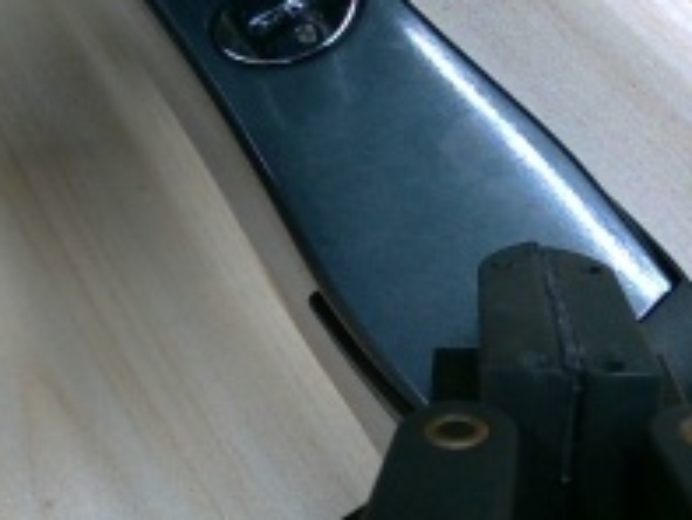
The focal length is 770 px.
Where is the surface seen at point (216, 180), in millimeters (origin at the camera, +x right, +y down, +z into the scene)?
(-23, -15, 150)

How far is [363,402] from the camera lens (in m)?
0.128

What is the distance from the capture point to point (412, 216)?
12.1 centimetres

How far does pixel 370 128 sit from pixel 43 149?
0.068 meters

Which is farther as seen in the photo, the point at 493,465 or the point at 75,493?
the point at 75,493

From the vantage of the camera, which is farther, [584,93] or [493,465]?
[584,93]

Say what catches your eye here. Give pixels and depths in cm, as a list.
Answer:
- glossy dark metal bracket (433,131): 12.2 cm

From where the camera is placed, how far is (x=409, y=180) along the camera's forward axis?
0.408 ft

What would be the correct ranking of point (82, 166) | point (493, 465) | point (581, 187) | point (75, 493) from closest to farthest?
point (493, 465), point (581, 187), point (75, 493), point (82, 166)

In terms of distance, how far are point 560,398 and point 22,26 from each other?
14.9 cm

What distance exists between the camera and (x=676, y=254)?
0.425 ft

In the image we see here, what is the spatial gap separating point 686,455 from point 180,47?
11.8cm

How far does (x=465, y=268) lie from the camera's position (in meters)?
0.102

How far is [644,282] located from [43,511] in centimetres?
9.9

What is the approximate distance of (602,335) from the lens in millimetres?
74

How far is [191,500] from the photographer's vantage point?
0.126 metres

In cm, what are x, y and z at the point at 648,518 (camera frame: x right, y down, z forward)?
(2.7, 2.4, 6.6)

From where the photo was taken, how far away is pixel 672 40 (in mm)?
149
